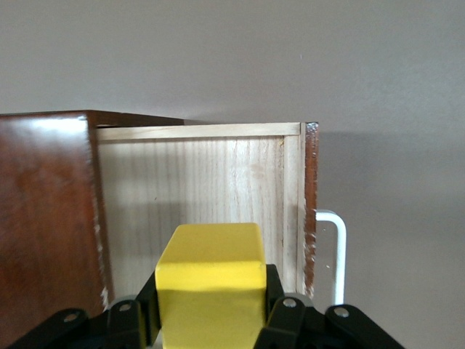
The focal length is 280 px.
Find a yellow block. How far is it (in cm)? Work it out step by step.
Pixel: (211, 270)
Edges: (156, 286), (265, 286)
Size in pixels = 265 − 156 = 109 px
Actual size ≈ 5.0 cm
Depth = focal length × actual size / size in pixels = 280 × 5.0 / 109 = 12.8 cm
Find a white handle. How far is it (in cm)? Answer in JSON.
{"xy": [322, 217], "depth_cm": 24.6}
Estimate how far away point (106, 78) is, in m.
0.406
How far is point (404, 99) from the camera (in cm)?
34.9
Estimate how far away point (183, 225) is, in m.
0.174
